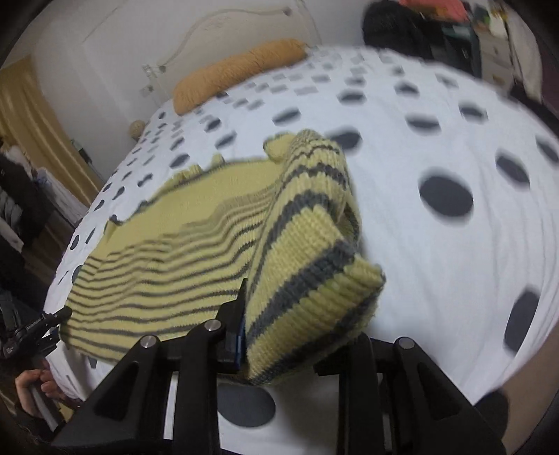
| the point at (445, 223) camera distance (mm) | 138 |
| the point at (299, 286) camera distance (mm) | 56 |
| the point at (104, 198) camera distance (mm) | 612 |
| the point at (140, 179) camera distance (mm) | 530 |
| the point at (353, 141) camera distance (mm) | 256 |
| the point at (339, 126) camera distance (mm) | 292 |
